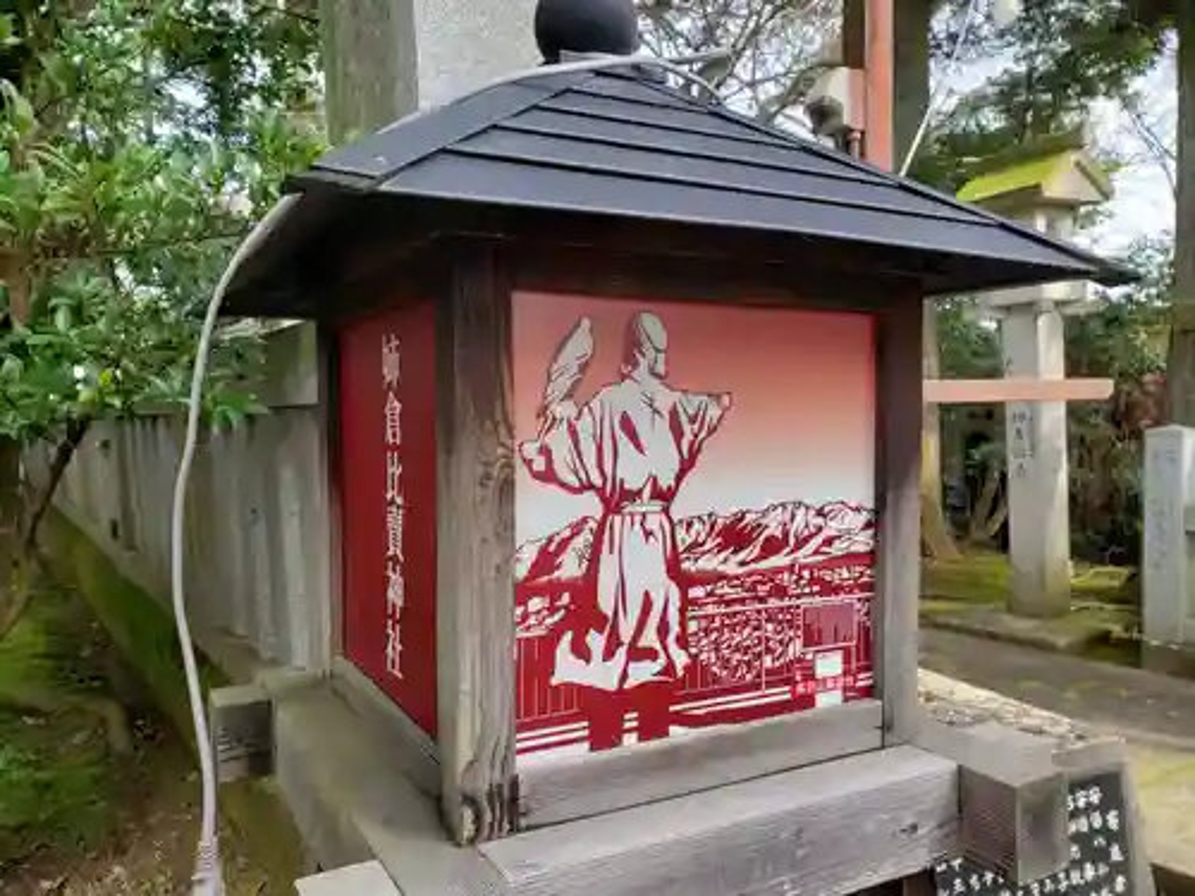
what is distance of the red illuminated panel near 687,514 to the camera
(Unit: cm) Spell it out.
Answer: One hundred forty-three centimetres
Before the grasp: does the red illuminated panel near 687,514 fit within a 20 centimetres grip aperture?
Answer: No
Would a 30 centimetres slot accommodate the wooden lantern frame near 491,531 widthwise?
Answer: No
Depth reading at the wooden lantern frame near 491,531, in cm? Spell it out.
Answer: One hundred thirty-two centimetres
What is the depth value of the dark tiled roof near 677,178, in cm? Spell it out.
Answer: One hundred twenty-six centimetres
Depth estimate for the wooden post near 474,553, please. (Unit: cm) Spell it out.
Answer: One hundred thirty-one centimetres
